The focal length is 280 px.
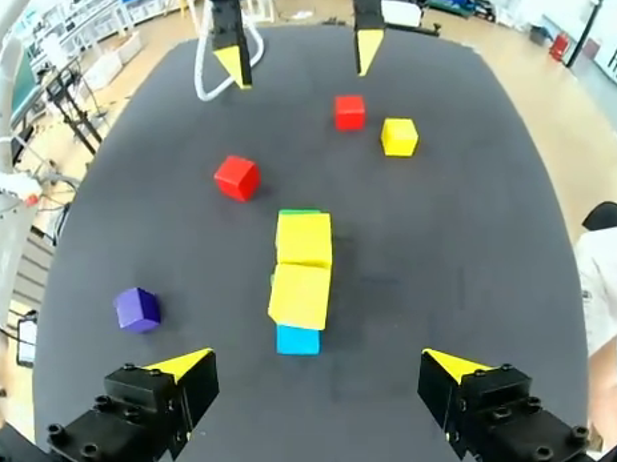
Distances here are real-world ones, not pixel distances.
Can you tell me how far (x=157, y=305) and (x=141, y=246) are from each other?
71 millimetres

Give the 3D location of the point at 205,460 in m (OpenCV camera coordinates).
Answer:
(-0.092, 0.190, 0.168)

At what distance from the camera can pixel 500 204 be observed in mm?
266

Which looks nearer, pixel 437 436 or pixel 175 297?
pixel 437 436

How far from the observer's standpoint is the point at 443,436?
0.167m

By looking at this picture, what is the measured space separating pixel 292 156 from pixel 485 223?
0.726 ft

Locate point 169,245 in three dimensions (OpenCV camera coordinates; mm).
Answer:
(-141, 12, 262)

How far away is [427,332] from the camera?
8.34 inches

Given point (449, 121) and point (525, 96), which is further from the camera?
point (525, 96)

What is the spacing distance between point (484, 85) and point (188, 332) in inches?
22.05

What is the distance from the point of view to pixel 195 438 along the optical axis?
0.582 ft

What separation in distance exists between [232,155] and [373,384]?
0.908ft

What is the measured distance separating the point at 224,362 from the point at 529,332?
287 millimetres

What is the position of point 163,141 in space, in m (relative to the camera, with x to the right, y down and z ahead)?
(-0.198, -0.124, 0.335)

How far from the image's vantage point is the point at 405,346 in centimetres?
20.8

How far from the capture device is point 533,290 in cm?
21.8

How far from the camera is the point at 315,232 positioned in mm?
160

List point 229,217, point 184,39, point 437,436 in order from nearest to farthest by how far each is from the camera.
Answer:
point 437,436, point 229,217, point 184,39

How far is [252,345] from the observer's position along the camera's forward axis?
0.707 feet

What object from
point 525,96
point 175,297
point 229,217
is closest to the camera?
point 175,297

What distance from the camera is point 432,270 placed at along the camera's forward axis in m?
0.236

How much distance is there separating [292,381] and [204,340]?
0.273 feet

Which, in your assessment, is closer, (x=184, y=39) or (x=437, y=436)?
(x=437, y=436)
